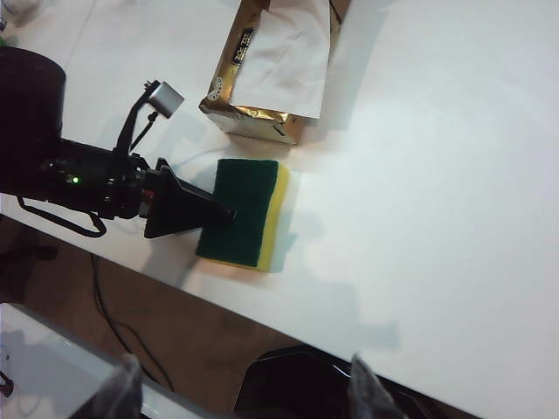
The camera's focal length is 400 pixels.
Taking depth into account, pixel (x=534, y=304) and pixel (x=205, y=339) are 47.0 in apart.
distance from pixel (x=90, y=72) to pixel (x=383, y=381) is roughly 22.7 in
The distance between the lens and pixel (x=90, y=72) is 23.6 in.
The z-distance from the camera to pixel (x=205, y=339) is 52.4 in.
In this image, the depth of pixel (x=424, y=108) is roughly 14.1 in.
Along the camera's viewing axis, pixel (x=147, y=202) is 12.9 in out.
